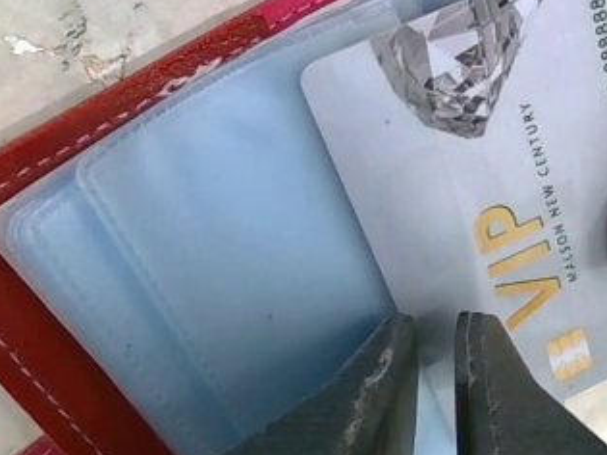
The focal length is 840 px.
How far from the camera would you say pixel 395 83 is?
130mm

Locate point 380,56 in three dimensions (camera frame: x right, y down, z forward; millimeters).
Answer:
(12, -26, 128)

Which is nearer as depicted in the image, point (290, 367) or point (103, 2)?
point (103, 2)

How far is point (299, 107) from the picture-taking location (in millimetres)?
132

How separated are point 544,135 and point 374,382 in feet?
0.187

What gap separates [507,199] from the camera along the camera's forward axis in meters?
0.142

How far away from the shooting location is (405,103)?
0.132 metres

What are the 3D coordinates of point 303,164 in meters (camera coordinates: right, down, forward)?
(0.001, -0.010, 0.135)

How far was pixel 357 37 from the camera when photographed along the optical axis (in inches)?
5.12

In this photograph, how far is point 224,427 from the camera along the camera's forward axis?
0.142 metres

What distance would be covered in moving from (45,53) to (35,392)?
4.9 cm

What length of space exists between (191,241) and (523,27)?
6.1cm

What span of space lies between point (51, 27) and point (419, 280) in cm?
7.0

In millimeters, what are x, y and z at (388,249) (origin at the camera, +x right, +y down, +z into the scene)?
(15, 4, 143)

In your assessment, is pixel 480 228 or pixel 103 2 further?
pixel 480 228

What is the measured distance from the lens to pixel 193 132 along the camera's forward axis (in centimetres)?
12.8

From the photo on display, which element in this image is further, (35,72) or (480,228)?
(480,228)

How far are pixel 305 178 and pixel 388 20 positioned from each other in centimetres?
2.8

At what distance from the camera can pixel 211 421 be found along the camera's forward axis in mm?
141

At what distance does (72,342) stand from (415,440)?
6.8cm

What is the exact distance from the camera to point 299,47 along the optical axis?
12.9 cm
